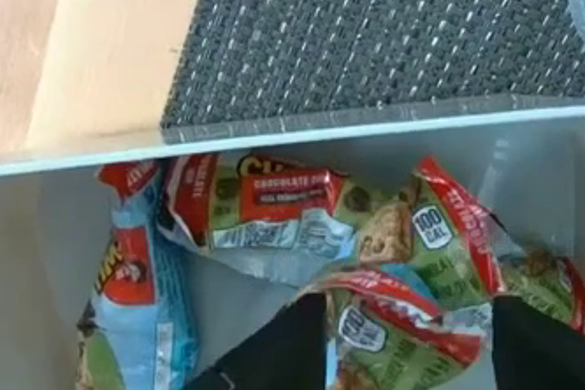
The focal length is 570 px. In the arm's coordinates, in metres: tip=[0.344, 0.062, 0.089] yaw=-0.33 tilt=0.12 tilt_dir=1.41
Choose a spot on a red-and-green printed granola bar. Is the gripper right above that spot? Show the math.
Red-and-green printed granola bar: pixel (389, 345)
Going straight down, the gripper lands at: (405, 289)
Gap right in the picture ≈ -0.004 m
Gap up in the picture ≈ -0.014 m
Picture right, in the arm's axes = (cos(yaw), sin(yaw)) = (cos(-0.33), sin(-0.33)) = (0.946, -0.324)
Picture up, in the arm's axes = (-sin(yaw), cos(yaw)) = (0.324, 0.946)
Move = gap right * picture right + gap up * picture up = -0.004 * (0.946, -0.324) + (-0.014) * (0.324, 0.946) = (-0.008, -0.012) m
New position = tip + move = (0.344, 0.062) + (-0.008, -0.012) = (0.336, 0.050) m
Length of the move = sqrt((-0.008)^2 + (-0.012)^2) = 0.014 m
Lined up (within 0.02 m)? 0.014 < 0.02, so yes
